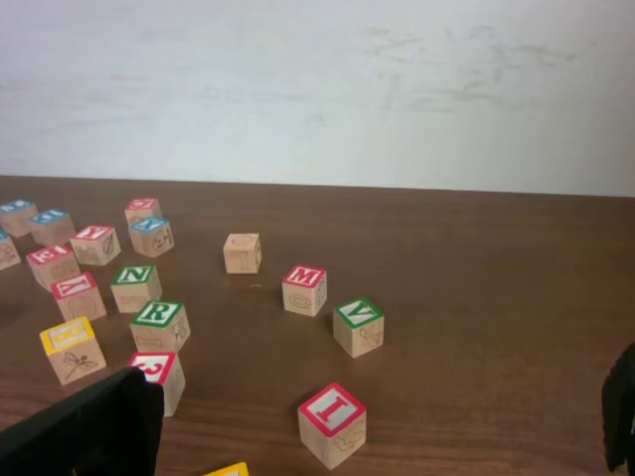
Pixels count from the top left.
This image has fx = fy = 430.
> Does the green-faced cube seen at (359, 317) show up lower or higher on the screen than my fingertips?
The green-faced cube seen at (359, 317) is higher in the image.
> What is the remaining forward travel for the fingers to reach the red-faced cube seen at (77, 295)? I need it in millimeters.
226 mm or so.
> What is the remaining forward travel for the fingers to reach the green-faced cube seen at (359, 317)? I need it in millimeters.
204 mm or so.
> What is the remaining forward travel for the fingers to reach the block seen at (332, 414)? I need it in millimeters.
116 mm or so.
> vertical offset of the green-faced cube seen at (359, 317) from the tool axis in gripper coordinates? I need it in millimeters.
Move the gripper 123 mm down.
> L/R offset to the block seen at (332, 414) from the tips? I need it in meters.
0.017 m left, roughly.
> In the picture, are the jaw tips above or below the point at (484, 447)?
The jaw tips appear above the point at (484, 447) in the picture.
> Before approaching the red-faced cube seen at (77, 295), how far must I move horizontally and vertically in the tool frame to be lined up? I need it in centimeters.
Move 23.4 cm left and 11.9 cm down.
